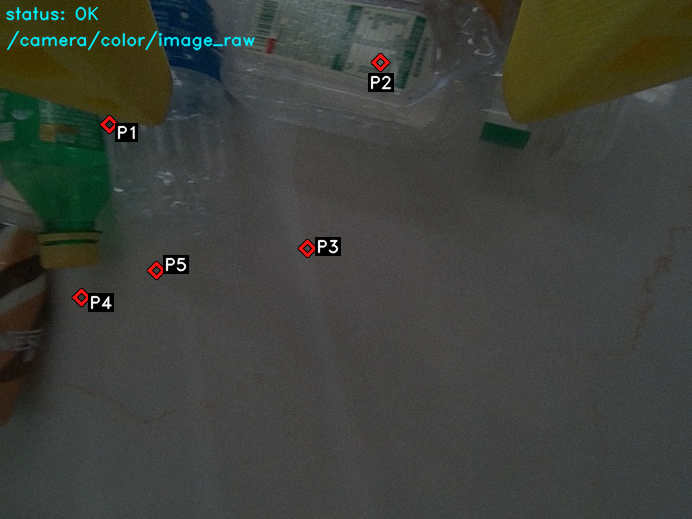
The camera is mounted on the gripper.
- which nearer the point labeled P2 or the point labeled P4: the point labeled P2
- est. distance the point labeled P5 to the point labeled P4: 6.3 centimeters
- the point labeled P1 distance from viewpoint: 20.1 centimeters
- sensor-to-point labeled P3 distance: 23.2 centimeters
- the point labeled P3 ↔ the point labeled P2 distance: 10.5 centimeters
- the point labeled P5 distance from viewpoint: 26.1 centimeters
